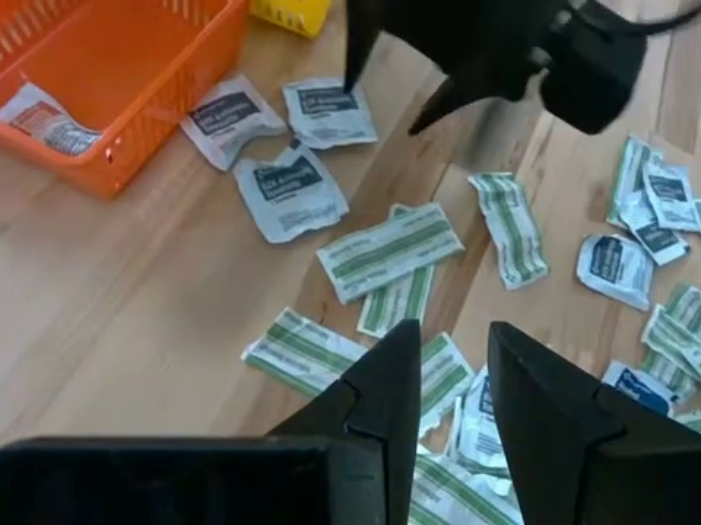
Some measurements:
left shift needed to align gripper with the orange basket at (101, 73)? Return JSON.

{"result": true}

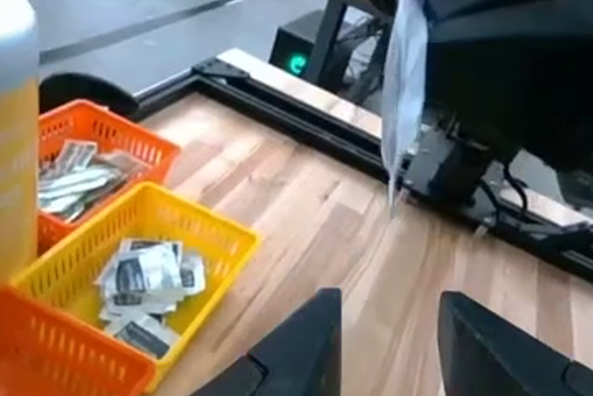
left shift needed to align gripper with the yellow basket at (153, 268)? Return JSON.

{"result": true}

